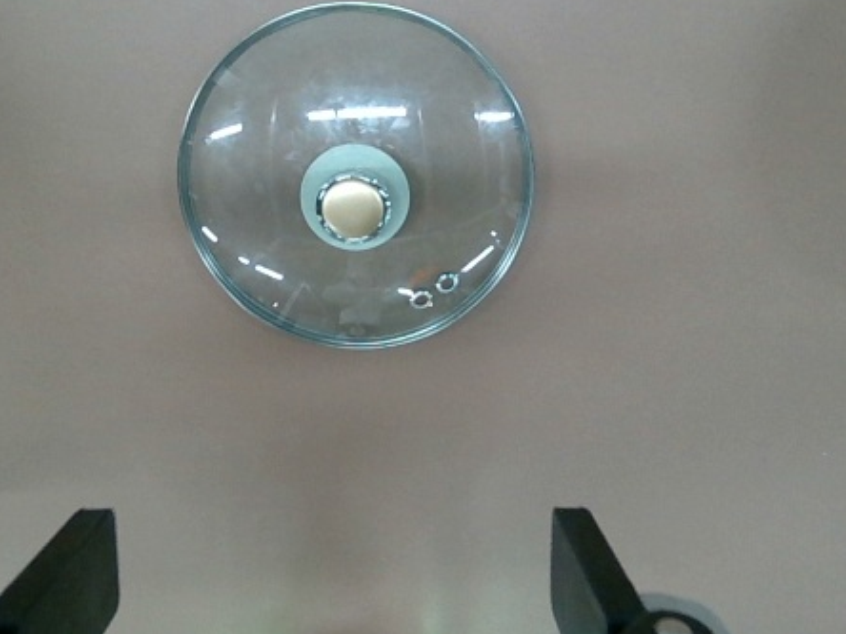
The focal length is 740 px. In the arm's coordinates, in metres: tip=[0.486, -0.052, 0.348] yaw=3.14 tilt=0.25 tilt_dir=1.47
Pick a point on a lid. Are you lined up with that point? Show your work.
Lid: at (355, 176)
Spot straight below the gripper: (379, 167)
Gap right in the picture ≈ -0.015 m
Gap up in the picture ≈ -0.004 m
Picture right, in the arm's axes = (cos(yaw), sin(yaw)) = (cos(3.14), sin(3.14)) = (-1.000, 0.002)
Picture up, in the arm's axes = (-sin(yaw), cos(yaw)) = (-0.002, -1.000)
Move = gap right × picture right + gap up × picture up = -0.015 × (-1.000, 0.002) + (-0.004) × (-0.002, -1.000) = (0.015, 0.004) m
Goal = tip + move = (0.486, -0.052) + (0.015, 0.004) = (0.501, -0.048) m
Length of the move = √(0.015² + 0.004²) = 0.016 m
Lined up (within 0.02 m)? 0.016 < 0.02, so yes
